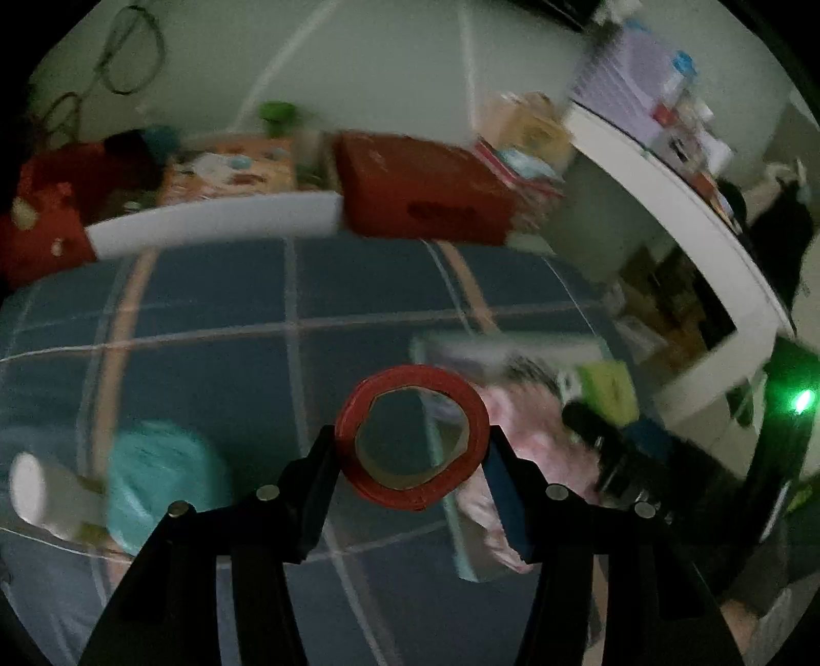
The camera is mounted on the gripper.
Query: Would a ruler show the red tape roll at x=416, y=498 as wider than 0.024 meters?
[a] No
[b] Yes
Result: [b]
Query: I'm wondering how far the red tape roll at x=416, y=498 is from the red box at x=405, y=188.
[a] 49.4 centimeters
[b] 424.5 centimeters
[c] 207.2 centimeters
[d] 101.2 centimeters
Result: [a]
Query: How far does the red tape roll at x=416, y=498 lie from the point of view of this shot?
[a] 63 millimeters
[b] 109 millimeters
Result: [b]
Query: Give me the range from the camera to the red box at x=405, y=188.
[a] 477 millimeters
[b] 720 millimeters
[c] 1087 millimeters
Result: [a]
